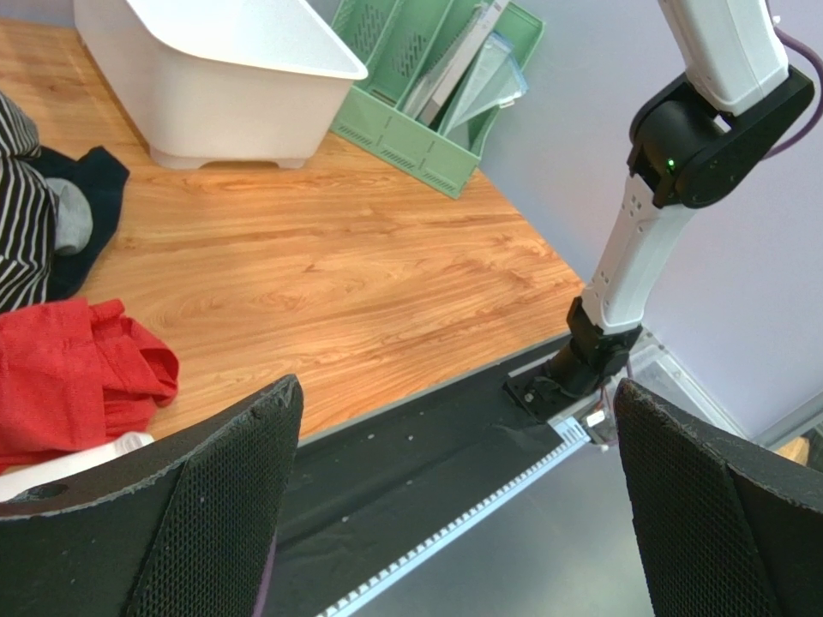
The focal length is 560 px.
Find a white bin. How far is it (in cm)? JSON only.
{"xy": [232, 71], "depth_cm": 60.9}
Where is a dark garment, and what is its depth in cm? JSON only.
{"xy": [95, 172], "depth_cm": 59.2}
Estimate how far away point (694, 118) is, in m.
0.47
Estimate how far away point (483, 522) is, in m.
0.56
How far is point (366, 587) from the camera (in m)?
0.46
